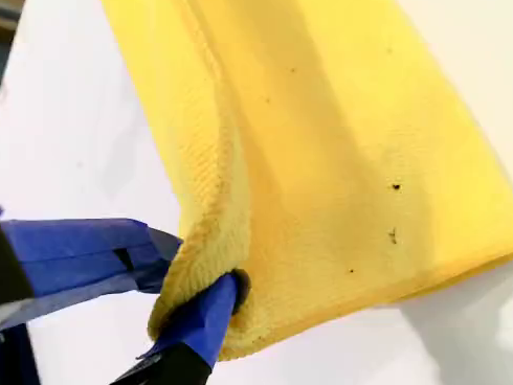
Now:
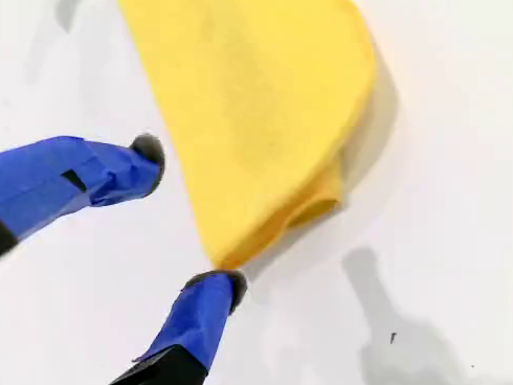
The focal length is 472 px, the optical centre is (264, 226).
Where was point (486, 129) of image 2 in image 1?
out of view
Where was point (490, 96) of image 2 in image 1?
out of view
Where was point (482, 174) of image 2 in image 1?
out of view
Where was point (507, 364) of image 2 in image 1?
out of view
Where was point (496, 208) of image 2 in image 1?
out of view
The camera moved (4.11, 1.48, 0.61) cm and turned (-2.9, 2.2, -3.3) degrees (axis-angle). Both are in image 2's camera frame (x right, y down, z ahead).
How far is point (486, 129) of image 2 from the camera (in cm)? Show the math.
Match in image 1: out of view, so can't triangulate
Estimated depth ≈ 17.2 cm
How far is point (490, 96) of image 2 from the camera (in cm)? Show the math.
Match in image 1: out of view, so can't triangulate
Estimated depth ≈ 17.1 cm
